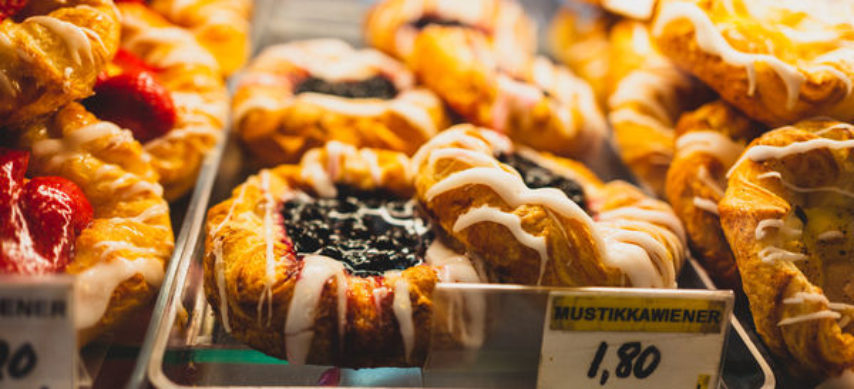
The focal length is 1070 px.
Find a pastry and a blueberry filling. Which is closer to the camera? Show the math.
Pastry: at (333, 264), depth ≈ 36.9 cm
Blueberry filling: at (359, 230), depth ≈ 40.8 cm
Compare the depths: 36.9 < 40.8
Closer to the camera: pastry
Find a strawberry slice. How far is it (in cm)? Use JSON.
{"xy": [134, 104], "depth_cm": 42.0}
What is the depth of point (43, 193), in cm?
35.6
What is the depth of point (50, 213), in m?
0.352
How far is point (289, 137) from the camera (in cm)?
49.9
